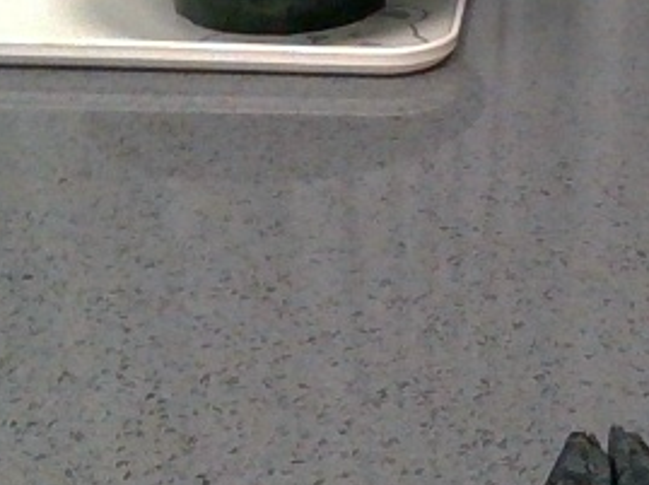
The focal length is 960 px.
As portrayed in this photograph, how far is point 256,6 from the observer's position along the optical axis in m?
0.480

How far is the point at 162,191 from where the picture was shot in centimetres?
35.7

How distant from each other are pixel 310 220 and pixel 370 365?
0.282 feet

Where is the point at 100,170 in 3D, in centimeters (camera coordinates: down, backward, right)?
(-2.7, -37.8, -8.1)

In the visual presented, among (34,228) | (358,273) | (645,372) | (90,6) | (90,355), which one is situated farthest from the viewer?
(90,6)

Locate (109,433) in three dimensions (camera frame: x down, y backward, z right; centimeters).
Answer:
(4.5, -24.2, -5.0)

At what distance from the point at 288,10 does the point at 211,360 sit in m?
0.261

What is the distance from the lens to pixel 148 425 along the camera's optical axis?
243 millimetres

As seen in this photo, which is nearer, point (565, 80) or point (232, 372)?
point (232, 372)

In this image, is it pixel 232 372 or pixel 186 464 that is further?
pixel 232 372

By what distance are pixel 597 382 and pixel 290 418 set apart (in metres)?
0.078

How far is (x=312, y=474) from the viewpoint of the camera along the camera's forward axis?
22.2 centimetres

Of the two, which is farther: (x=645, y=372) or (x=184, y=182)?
(x=184, y=182)

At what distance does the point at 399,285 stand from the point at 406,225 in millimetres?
39

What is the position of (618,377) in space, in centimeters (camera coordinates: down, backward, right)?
(3.5, -24.1, 7.6)

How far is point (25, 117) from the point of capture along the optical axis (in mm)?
428

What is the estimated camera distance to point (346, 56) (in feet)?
1.441

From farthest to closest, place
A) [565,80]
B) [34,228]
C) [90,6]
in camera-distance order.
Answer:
1. [90,6]
2. [565,80]
3. [34,228]

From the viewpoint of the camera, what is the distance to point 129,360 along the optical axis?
0.267m

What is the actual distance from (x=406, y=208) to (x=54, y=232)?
4.55 inches

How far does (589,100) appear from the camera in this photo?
0.409 metres

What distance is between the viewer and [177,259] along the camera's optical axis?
31.4 centimetres

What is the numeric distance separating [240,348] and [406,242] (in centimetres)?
7.2
